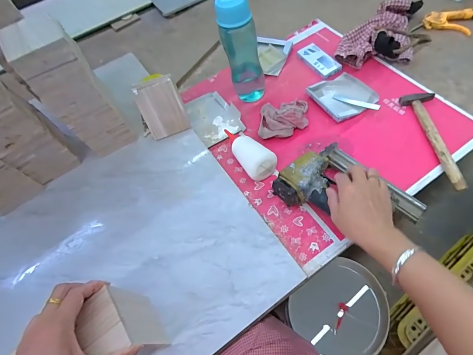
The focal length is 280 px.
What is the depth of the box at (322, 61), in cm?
75.0
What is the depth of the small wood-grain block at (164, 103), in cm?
63.9
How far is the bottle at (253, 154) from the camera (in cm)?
59.7
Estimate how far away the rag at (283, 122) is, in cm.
64.8
